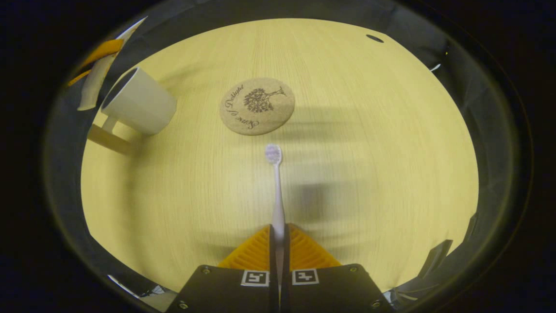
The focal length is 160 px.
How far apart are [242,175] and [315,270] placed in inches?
4.86

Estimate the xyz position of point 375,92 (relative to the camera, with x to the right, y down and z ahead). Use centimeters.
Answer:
(14.5, -11.2, 18.3)

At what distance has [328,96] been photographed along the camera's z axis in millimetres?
182

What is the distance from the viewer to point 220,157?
167 millimetres

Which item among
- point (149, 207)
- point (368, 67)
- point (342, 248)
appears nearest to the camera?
point (342, 248)

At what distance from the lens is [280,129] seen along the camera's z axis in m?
0.173

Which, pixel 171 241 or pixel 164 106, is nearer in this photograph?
pixel 171 241

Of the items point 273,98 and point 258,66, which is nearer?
point 273,98

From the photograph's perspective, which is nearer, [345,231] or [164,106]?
[345,231]

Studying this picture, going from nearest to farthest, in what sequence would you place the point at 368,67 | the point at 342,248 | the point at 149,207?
1. the point at 342,248
2. the point at 149,207
3. the point at 368,67

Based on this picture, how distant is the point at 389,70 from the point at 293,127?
25.9cm

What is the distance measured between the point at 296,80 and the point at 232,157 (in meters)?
0.145

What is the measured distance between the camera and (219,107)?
0.188 meters

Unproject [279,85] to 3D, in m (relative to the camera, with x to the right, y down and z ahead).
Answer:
(0.002, -0.106, 0.186)

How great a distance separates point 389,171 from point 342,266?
13.9 cm

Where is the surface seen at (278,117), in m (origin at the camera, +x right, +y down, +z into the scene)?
(0.000, -0.050, 0.173)

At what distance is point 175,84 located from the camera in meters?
0.217

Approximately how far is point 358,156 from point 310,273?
0.141 metres

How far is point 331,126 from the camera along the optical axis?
0.170 metres

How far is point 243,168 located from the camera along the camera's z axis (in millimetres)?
162

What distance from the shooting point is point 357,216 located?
13.9 centimetres

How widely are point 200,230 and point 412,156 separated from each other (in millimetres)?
287

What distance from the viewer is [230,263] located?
0.076 metres
